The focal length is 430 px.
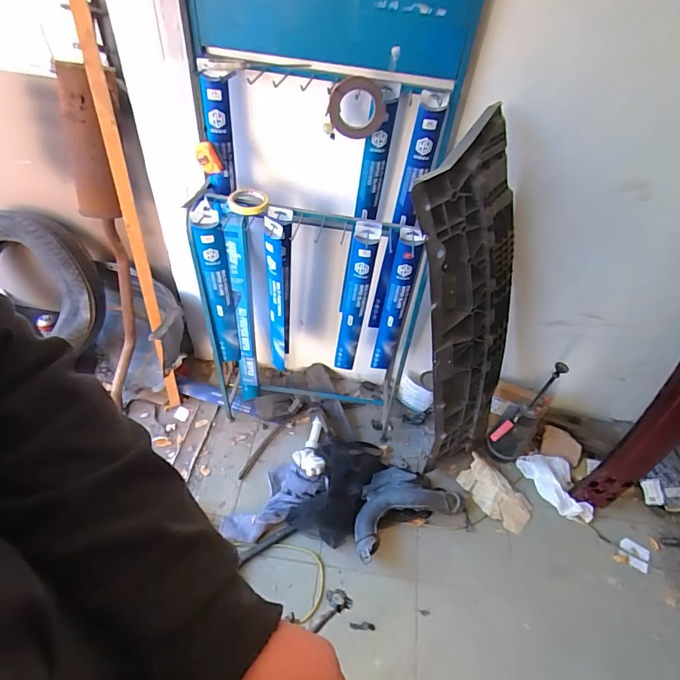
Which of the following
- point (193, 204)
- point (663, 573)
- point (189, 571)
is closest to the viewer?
point (189, 571)

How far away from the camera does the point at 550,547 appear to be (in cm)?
140.3

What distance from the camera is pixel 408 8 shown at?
85.8 centimetres

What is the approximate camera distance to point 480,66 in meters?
0.963

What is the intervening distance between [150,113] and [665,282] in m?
1.511

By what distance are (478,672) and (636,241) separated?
1.286 meters

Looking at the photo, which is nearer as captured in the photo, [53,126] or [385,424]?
[53,126]

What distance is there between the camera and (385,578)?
4.263 ft

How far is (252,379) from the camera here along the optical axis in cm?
154.2

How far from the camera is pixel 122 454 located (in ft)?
1.018

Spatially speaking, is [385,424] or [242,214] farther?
[385,424]

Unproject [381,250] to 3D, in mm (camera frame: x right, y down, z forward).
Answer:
(118, -255, 1225)

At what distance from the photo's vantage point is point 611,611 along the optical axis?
129.5 centimetres

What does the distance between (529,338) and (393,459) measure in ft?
2.111

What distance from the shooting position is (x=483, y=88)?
0.991 metres

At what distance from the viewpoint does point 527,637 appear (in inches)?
48.47

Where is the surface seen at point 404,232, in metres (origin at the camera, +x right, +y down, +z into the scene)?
(0.158, -0.263, 1.051)

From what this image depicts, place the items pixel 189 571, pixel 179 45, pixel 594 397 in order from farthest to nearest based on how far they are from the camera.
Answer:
pixel 594 397 > pixel 179 45 > pixel 189 571

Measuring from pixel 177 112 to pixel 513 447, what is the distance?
1.471 m

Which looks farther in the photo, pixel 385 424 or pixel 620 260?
pixel 385 424

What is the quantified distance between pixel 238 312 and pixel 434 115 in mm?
723

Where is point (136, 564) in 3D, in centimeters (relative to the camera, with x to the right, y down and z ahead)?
(-13.5, 15.0, 28.5)

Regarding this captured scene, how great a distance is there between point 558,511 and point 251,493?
1.043m
